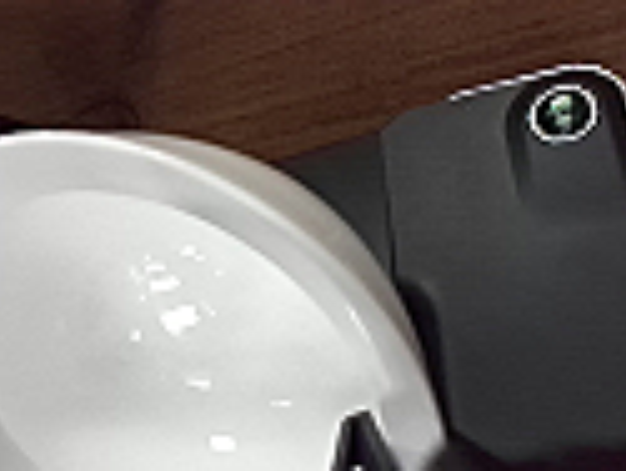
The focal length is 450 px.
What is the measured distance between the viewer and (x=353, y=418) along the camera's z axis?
12.2 centimetres

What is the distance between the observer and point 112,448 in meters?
0.167

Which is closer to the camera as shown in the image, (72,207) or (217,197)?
(217,197)

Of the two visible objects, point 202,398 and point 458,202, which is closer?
point 202,398

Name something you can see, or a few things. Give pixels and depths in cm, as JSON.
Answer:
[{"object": "white bowl", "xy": [142, 313], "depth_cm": 15.4}]

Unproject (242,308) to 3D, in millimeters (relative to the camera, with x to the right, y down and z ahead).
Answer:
(-21, 22, 139)

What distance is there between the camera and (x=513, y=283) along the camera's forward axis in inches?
15.80

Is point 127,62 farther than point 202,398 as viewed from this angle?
Yes

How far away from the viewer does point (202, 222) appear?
0.410ft

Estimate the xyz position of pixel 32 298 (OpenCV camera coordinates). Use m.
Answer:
(-0.096, 0.021, 0.157)

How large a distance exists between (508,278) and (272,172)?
34.2 cm

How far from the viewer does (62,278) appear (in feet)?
0.504

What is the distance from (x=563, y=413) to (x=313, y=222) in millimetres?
353

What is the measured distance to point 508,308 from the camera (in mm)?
399

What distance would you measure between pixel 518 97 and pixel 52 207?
0.421 meters

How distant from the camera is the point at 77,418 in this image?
6.55 inches

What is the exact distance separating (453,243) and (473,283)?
0.043m

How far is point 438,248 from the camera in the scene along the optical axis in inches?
17.24
